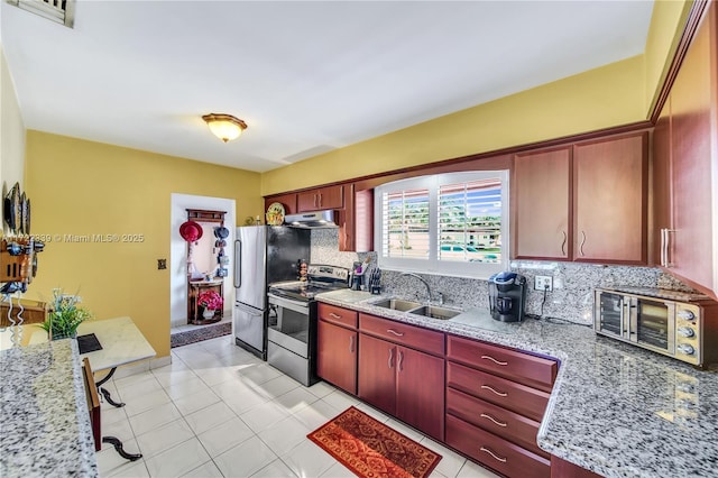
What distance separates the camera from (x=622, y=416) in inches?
38.2

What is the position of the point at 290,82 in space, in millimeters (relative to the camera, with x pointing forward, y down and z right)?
(1984, -1057, -466)

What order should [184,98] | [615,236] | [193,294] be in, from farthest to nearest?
[193,294] > [184,98] > [615,236]

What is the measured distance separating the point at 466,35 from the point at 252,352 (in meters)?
3.95

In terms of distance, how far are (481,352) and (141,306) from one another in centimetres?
362

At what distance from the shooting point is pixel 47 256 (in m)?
2.86

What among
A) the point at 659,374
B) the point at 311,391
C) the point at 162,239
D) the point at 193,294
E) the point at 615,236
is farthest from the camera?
the point at 193,294

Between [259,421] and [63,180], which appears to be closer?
[259,421]

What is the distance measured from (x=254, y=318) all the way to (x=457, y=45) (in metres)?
3.56

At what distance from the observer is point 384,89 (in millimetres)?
2074

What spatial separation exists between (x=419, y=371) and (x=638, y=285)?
1.52 m

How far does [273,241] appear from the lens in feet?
12.2

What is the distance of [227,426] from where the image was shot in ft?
7.75

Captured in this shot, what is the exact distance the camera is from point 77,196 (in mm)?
3023

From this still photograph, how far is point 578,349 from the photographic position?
1.57m

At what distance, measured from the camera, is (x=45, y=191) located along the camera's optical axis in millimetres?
2852

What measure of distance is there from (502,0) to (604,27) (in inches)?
23.9

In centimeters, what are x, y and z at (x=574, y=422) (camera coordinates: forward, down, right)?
(94, 59, 69)

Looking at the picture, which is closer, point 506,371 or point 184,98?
point 506,371

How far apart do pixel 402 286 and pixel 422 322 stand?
843mm

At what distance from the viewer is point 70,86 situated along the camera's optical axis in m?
2.02

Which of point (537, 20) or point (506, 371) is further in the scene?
point (506, 371)

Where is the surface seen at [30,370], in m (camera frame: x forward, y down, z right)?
(1.11, 0.50, -1.24)
